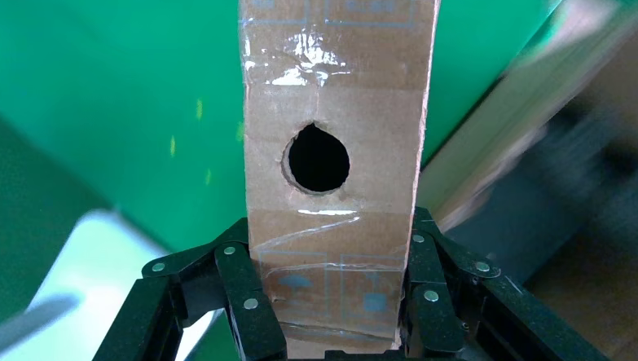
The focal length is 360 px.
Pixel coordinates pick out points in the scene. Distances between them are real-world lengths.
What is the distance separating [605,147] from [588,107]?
0.172ft

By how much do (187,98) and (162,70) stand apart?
49 millimetres

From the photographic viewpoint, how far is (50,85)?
0.507 meters

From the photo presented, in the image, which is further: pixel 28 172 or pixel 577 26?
pixel 28 172

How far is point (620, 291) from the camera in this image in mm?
450

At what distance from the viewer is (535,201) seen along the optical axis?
463 mm

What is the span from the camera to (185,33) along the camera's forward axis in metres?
0.465

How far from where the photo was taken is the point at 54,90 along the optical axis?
0.507 meters

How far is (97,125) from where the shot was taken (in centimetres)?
50.8

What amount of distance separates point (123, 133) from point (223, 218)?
0.186 meters

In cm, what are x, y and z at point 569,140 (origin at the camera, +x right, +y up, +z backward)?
(30.3, 4.8, -42.5)

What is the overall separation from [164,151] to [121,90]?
0.100 m

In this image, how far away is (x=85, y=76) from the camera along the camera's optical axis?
0.496 meters

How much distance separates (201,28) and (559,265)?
22.42 inches

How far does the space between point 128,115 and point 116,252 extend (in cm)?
21.0

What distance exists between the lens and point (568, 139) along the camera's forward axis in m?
0.425

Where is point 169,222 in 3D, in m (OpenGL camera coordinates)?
(-0.219, -0.061, -0.519)

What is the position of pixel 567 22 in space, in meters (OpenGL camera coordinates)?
(0.271, 0.172, -0.386)

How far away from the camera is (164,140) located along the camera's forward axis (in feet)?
1.625

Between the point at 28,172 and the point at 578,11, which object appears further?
the point at 28,172
